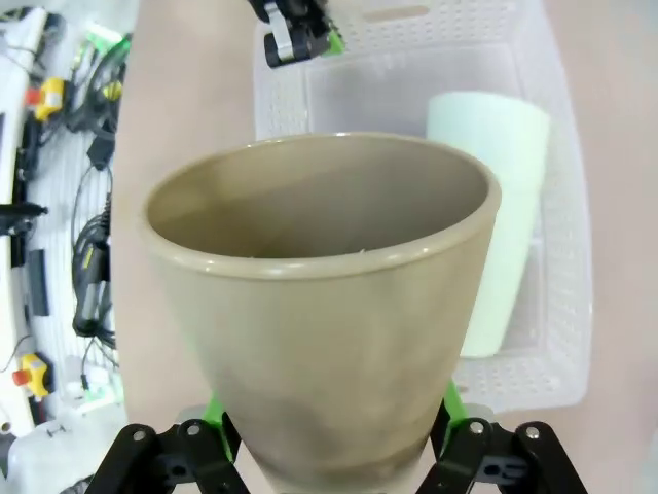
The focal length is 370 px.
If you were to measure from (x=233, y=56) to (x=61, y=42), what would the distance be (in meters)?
0.714

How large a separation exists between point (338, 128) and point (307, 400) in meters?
0.273

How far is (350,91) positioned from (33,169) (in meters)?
0.761

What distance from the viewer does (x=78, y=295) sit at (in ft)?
1.803

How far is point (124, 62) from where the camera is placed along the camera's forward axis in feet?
1.759

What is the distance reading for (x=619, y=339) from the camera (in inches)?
9.63

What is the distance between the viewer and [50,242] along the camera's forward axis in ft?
2.101

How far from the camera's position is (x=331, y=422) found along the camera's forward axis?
8.2cm

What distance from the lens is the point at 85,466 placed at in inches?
17.76

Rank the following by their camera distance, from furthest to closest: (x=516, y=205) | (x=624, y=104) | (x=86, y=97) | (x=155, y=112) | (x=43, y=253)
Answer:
(x=43, y=253) → (x=86, y=97) → (x=155, y=112) → (x=624, y=104) → (x=516, y=205)

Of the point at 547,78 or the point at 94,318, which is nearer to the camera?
the point at 547,78

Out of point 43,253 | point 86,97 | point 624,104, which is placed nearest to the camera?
point 624,104

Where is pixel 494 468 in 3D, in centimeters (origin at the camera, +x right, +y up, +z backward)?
(4.8, -6.4, -9.3)

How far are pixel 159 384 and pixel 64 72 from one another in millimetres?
724

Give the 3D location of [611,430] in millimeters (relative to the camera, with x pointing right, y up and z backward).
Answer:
(253, -157, -245)

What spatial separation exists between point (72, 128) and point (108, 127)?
0.116m

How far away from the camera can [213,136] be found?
1.136 feet

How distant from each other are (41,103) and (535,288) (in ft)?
2.921

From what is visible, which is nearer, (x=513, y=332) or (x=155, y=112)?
(x=513, y=332)

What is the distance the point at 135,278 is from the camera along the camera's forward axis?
380 millimetres

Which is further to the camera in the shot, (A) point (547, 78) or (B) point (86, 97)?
(B) point (86, 97)

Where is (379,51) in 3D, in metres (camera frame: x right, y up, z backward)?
(0.041, 0.181, -0.293)

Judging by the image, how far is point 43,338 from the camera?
0.659m
